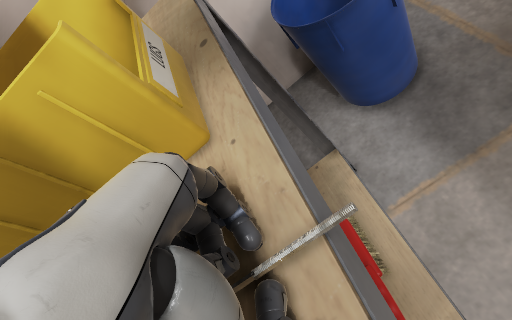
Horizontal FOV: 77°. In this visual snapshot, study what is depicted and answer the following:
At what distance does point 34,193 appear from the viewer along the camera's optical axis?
0.236m

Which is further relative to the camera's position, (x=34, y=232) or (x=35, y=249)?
(x=34, y=232)

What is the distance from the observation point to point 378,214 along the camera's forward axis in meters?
0.727

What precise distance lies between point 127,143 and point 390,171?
0.771m

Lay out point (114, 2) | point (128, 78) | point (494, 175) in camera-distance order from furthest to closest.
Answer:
point (494, 175)
point (114, 2)
point (128, 78)

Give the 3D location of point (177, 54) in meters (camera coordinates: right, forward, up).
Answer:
(-0.082, 0.338, 0.110)

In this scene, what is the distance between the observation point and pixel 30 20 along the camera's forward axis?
0.286 meters

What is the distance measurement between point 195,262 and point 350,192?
28.96 inches

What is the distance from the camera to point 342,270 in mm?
156

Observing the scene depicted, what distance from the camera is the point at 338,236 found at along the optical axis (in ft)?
0.607

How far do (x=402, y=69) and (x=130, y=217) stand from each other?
933 mm

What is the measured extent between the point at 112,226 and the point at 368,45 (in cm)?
80.0

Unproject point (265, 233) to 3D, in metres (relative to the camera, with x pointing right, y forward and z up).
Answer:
(0.006, 0.190, -0.043)

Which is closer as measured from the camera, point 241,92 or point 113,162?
point 113,162

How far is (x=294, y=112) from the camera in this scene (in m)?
0.734

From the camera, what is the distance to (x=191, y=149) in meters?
0.257

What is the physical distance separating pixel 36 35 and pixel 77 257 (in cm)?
30.5

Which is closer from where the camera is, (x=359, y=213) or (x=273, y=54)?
(x=359, y=213)

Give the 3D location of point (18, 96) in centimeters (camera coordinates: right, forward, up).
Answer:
(-13.6, 18.5, 3.6)

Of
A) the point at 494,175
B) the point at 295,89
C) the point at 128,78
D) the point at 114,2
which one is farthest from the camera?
the point at 295,89

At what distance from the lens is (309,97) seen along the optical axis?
1.146m

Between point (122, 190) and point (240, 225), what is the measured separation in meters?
0.089

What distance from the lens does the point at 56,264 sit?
0.071m
